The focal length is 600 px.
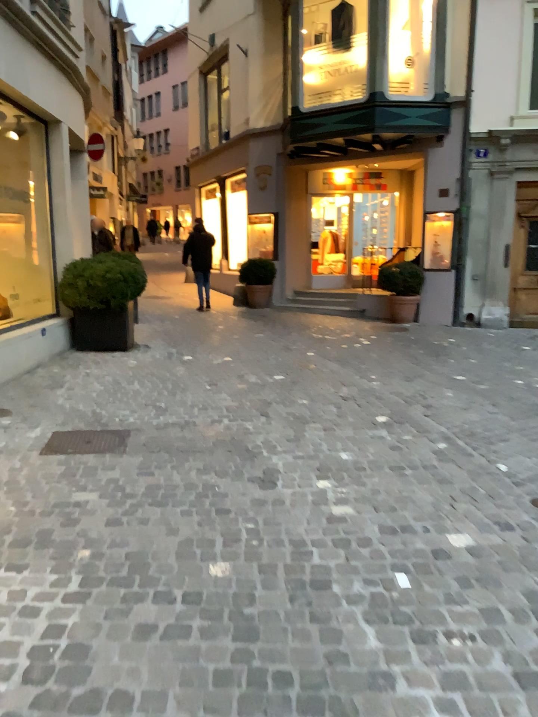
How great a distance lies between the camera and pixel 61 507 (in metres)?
2.92

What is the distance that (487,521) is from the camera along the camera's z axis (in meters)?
2.86

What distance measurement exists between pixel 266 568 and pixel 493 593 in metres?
0.87

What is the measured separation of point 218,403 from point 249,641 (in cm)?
300

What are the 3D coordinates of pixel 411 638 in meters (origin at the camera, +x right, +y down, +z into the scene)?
(0.48, 0.96, 1.99)

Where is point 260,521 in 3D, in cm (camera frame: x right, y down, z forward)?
(-3, 81, 284)

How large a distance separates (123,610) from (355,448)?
2.11 metres

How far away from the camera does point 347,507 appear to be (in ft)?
9.88

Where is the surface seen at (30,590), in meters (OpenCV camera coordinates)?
(-0.88, 0.89, 2.21)

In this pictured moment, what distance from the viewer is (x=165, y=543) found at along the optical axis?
259 cm

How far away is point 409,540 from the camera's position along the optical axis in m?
2.66

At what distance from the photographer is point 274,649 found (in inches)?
75.7

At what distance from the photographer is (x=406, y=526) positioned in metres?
2.80

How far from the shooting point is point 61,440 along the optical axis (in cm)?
392

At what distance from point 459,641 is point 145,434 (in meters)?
2.60

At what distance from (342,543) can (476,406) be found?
2.67 m

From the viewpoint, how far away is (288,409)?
188 inches

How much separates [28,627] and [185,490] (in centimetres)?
123
